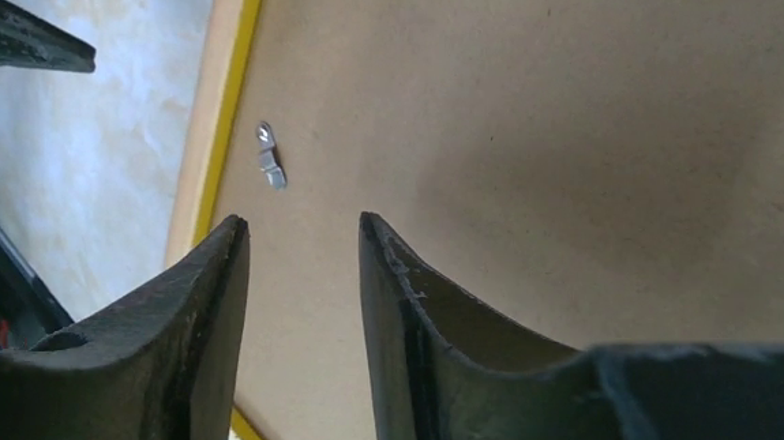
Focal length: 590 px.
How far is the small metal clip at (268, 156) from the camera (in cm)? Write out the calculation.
Physical size ≈ 2.3 cm
Edges: (259, 124), (277, 188)
Apparent size = √((277 - 259)² + (188 - 124)²) = 66 px
Distance = focal length × physical size / apparent size = 590 × 2.3 / 66 = 20.6 cm
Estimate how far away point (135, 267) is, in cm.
30.3
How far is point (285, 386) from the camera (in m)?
0.22
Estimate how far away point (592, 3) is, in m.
0.13
